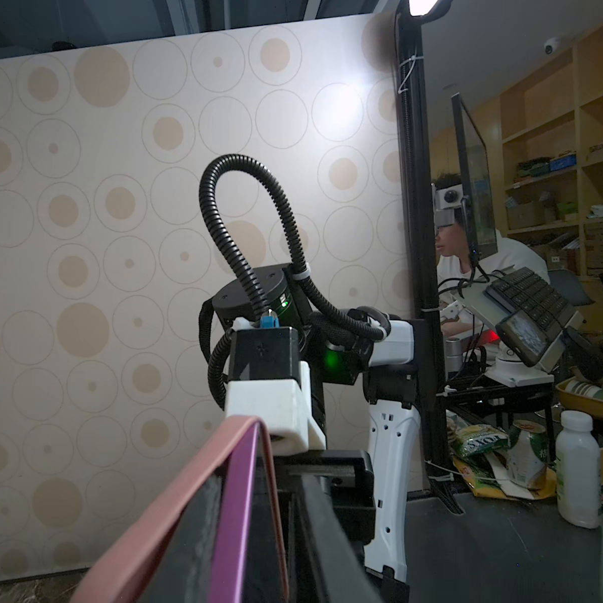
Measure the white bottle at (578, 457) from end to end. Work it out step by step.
True size: about 18.8 cm
Edges: (578, 411), (578, 525)
Size in the image = 525 - 411 = 114 px
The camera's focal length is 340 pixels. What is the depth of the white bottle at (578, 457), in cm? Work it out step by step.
Depth = focal length * true size / size in the image = 340 * 18.8 / 114 = 56.1 cm
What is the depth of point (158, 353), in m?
0.70
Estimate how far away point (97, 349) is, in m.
0.69
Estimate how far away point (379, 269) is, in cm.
70.0
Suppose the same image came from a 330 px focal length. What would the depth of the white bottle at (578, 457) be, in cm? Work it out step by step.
Depth = focal length * true size / size in the image = 330 * 18.8 / 114 = 54.4 cm
